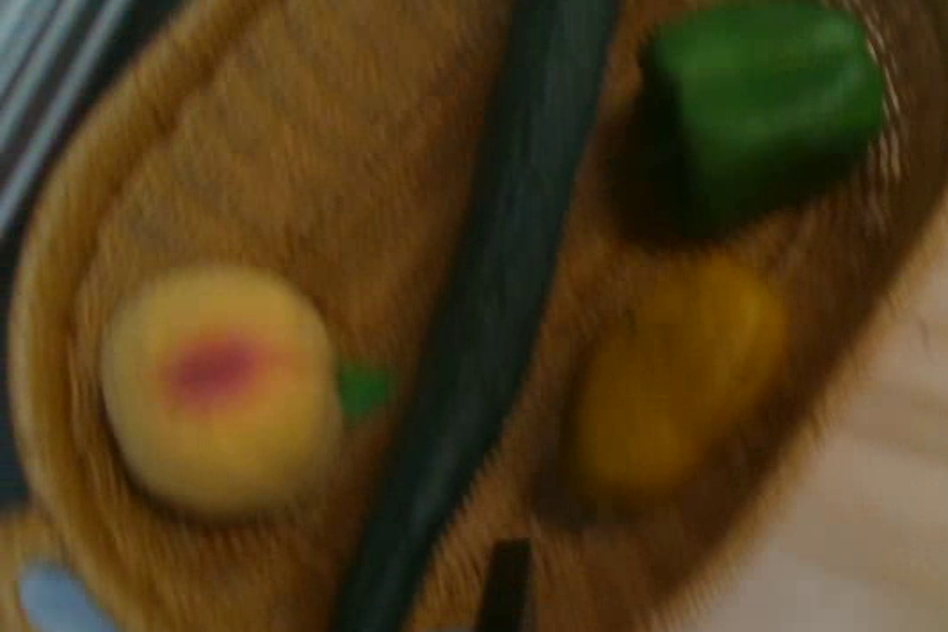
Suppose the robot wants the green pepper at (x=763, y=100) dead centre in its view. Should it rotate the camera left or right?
right
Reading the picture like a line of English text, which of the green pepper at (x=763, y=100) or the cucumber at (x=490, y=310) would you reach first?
the cucumber
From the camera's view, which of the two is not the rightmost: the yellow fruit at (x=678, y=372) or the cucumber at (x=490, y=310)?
the cucumber
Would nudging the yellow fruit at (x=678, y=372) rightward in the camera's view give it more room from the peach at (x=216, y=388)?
yes
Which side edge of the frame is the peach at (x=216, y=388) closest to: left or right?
left
